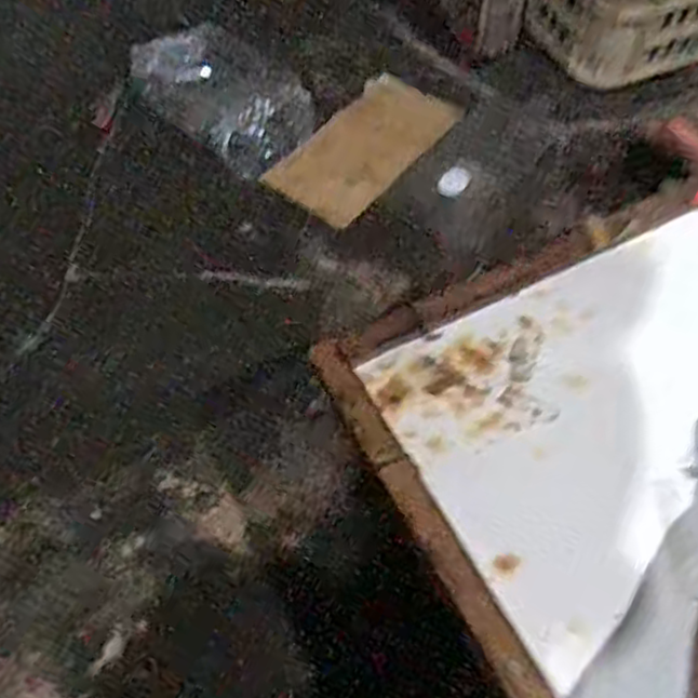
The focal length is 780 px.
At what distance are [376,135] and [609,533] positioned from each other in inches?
25.58

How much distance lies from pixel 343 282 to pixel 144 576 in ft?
1.214

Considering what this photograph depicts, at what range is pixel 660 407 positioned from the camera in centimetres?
50.0

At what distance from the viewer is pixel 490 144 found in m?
0.978

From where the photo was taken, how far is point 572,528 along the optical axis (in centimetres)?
45.6

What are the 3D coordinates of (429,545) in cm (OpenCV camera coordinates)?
(4.5, 11.0, 44.6)

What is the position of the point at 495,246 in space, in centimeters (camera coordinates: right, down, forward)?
(16.9, -11.8, 90.8)

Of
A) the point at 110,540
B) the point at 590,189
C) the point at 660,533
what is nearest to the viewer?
the point at 660,533

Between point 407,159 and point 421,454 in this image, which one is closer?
point 421,454

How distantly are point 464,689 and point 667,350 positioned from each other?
0.897 ft

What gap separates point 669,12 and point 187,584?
875 millimetres

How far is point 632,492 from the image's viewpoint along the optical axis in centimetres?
46.9

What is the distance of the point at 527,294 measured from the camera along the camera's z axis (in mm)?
544

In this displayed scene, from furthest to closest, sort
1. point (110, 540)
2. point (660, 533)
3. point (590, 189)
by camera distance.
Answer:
1. point (590, 189)
2. point (110, 540)
3. point (660, 533)

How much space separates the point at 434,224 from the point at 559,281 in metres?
0.391

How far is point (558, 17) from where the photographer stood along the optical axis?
104.8 centimetres

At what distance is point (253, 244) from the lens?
860mm

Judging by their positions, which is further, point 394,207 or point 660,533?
point 394,207

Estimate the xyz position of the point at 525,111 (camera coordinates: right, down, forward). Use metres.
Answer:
(0.231, -0.311, 1.025)

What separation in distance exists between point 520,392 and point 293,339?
1.158ft

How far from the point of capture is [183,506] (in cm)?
70.9

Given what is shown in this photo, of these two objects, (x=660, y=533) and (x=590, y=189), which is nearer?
(x=660, y=533)

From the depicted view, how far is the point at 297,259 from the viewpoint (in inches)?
34.16
